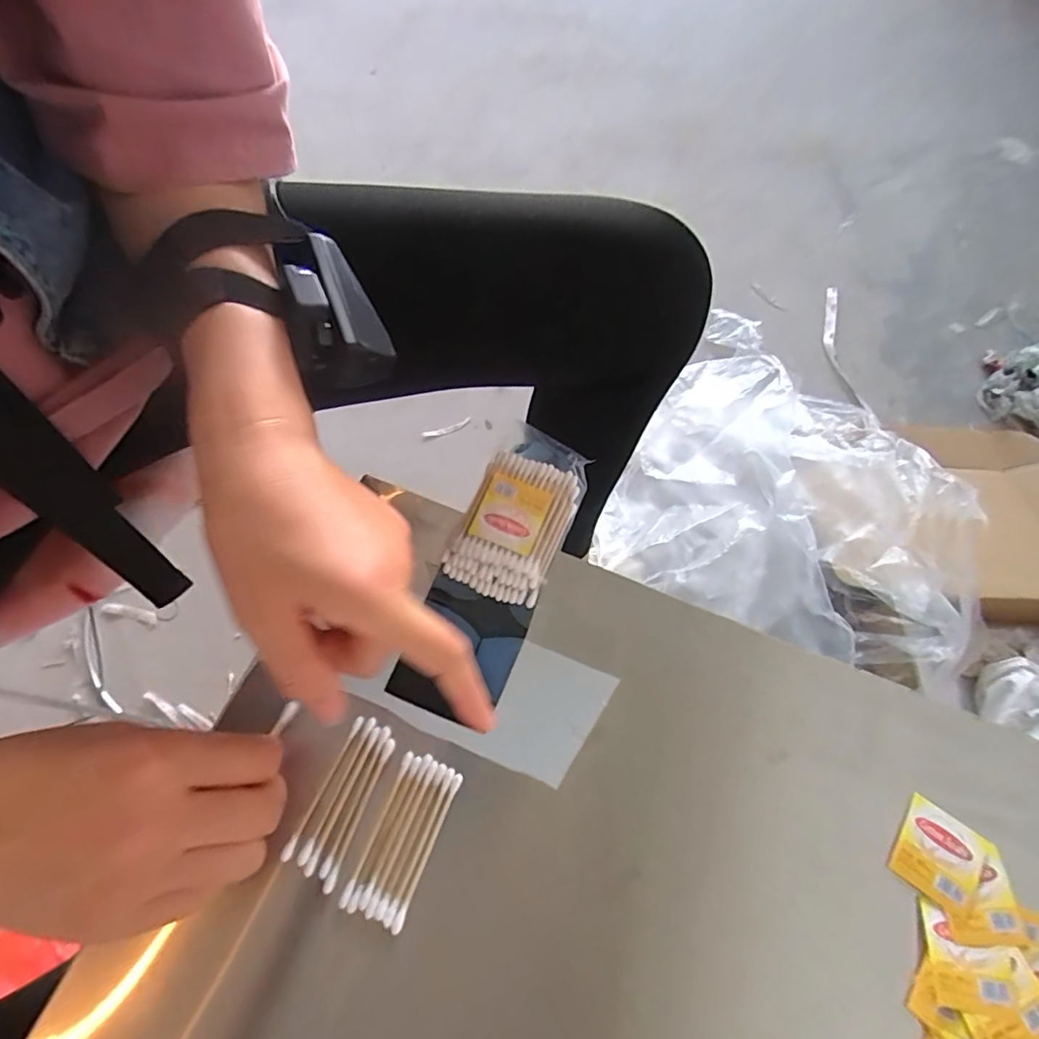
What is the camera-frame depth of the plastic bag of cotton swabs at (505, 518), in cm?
35.2
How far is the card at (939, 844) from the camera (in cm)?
28.7
